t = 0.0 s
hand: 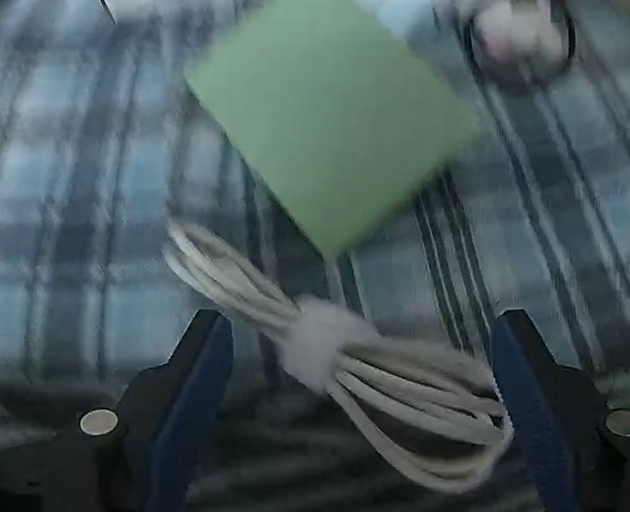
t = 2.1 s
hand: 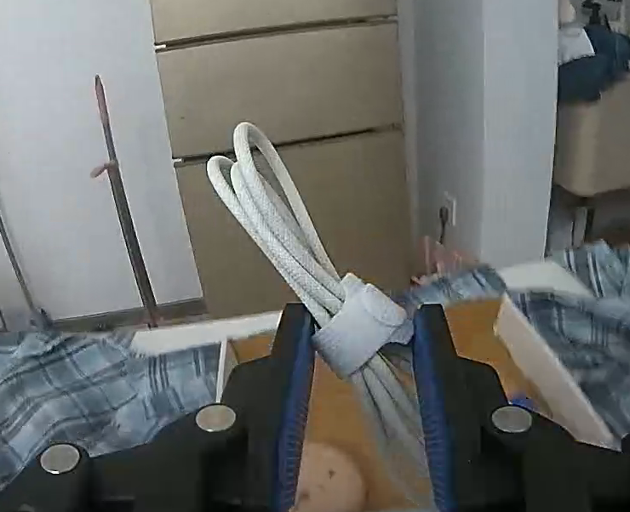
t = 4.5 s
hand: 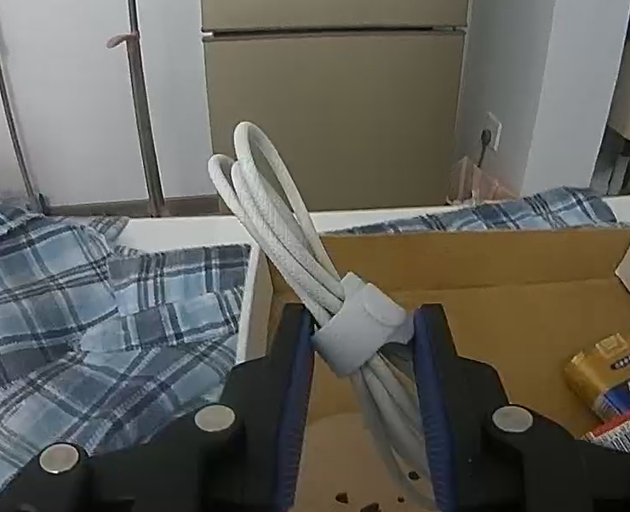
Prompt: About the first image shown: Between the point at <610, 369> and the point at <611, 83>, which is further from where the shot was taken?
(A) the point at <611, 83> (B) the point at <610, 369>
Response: A

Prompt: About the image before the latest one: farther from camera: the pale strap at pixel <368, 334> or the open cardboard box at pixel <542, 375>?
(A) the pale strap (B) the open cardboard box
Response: B

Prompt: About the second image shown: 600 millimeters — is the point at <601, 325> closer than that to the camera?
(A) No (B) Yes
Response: B

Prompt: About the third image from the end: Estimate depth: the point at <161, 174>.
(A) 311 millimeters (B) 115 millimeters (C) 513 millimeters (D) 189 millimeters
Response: D

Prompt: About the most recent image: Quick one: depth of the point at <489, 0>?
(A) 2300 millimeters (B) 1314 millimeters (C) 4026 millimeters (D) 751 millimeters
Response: B

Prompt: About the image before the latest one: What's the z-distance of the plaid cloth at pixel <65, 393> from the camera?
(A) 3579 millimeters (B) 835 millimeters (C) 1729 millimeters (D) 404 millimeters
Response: D

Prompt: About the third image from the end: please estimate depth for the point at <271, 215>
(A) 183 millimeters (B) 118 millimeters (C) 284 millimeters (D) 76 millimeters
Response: A

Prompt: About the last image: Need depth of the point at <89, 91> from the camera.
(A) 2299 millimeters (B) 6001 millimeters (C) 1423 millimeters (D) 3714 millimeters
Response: C

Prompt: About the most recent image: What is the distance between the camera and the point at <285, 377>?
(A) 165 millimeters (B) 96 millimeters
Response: B

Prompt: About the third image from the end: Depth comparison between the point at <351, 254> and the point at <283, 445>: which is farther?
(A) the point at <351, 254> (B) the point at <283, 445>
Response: A

